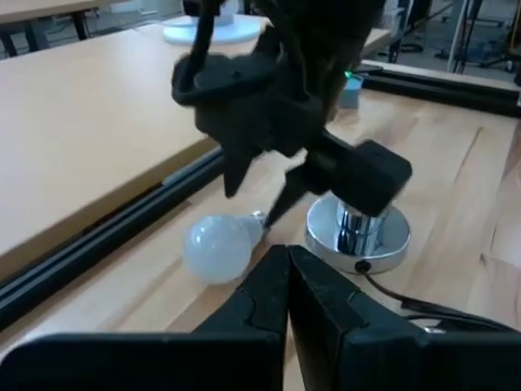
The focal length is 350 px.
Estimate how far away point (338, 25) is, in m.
0.200
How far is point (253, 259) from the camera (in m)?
0.326
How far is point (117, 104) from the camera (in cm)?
62.2
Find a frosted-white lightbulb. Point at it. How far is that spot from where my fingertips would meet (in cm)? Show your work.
Where the fingertips would meet: pixel (287, 260), depth ~ 11.0 cm
Frosted-white lightbulb: pixel (224, 238), depth ~ 28.0 cm
Ahead = object depth - fingertip depth = 28.0 - 11.0 = 17.0 cm
Right of the fingertips ~ -3.4 cm
Down from the fingertips ~ 1.2 cm
Straight-line distance = sqrt(ahead**2 + right**2 + down**2) = sqrt(17.0**2 + (-3.4)**2 + 1.2**2) = 17.4 cm
